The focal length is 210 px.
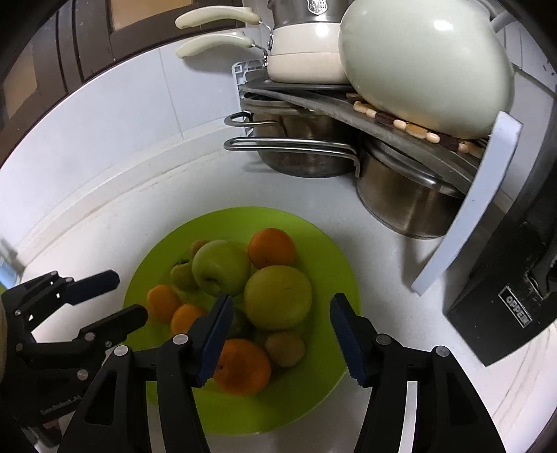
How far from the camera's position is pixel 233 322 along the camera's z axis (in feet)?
0.475

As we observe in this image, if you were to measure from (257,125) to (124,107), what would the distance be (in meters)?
0.265

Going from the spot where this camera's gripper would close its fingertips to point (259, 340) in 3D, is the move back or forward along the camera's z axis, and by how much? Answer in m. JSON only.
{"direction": "forward", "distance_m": 0.024}

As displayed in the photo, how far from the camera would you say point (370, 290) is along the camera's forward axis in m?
0.183

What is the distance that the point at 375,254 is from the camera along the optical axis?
0.208 metres

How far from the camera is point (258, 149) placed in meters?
0.242

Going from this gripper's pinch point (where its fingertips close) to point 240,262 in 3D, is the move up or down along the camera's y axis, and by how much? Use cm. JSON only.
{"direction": "up", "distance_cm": 1.9}

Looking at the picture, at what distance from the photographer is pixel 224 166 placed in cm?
35.2

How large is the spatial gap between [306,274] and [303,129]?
17.3 centimetres

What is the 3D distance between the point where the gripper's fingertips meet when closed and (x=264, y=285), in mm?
16

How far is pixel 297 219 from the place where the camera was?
21.9 centimetres

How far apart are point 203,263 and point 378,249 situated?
173 millimetres

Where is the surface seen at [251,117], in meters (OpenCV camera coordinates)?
(-0.044, -0.182, 0.284)

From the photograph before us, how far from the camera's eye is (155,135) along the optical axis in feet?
1.059

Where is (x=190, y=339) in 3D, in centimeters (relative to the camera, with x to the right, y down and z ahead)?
(-3.7, 4.1, 7.6)

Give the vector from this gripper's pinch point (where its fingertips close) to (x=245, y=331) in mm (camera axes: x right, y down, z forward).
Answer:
(-28, 33, 21)

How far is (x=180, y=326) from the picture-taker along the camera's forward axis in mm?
141

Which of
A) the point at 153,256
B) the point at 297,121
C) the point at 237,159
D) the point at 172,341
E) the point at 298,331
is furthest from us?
the point at 237,159

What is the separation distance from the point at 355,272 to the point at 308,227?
0.064m

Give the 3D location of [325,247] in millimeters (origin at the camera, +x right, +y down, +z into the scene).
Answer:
(40, 8, 195)

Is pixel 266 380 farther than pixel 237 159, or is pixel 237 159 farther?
pixel 237 159

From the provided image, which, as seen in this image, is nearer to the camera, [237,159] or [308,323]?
[308,323]

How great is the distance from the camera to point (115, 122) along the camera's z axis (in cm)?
25.8

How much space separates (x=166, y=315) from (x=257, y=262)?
0.092m

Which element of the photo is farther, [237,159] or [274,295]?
[237,159]

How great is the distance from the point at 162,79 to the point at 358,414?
0.511 meters

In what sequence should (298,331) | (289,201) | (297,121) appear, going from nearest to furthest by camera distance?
(298,331) → (297,121) → (289,201)
